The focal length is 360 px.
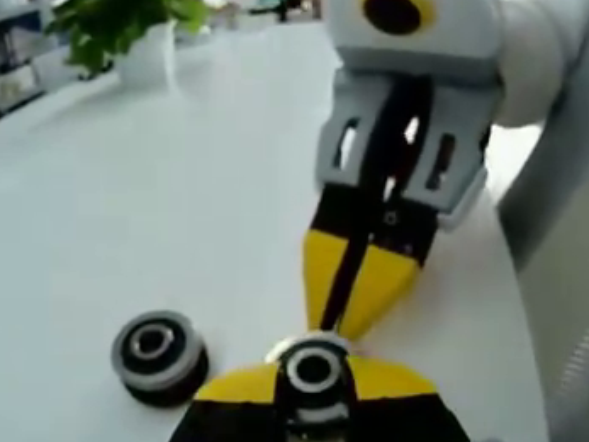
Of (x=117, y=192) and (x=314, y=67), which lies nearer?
(x=117, y=192)

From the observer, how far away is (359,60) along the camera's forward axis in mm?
150

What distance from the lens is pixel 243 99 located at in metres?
0.496

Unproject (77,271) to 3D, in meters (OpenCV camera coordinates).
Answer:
(-0.147, 0.036, 0.211)

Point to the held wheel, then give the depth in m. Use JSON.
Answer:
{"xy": [314, 379], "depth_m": 0.119}

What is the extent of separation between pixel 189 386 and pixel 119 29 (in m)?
0.685

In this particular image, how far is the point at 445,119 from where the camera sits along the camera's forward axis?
139 millimetres

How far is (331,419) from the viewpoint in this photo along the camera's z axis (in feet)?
0.364

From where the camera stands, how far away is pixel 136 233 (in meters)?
0.241

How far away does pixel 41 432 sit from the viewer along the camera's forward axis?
11.5 cm

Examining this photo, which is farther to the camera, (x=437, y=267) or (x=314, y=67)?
(x=314, y=67)

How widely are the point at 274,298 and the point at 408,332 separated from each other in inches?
2.72

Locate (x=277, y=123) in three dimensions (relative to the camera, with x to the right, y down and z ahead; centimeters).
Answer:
(-1.9, -10.9, 39.5)

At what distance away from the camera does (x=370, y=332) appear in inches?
6.22

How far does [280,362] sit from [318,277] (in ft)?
0.129

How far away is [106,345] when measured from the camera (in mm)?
161

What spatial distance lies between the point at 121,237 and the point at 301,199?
0.134 meters
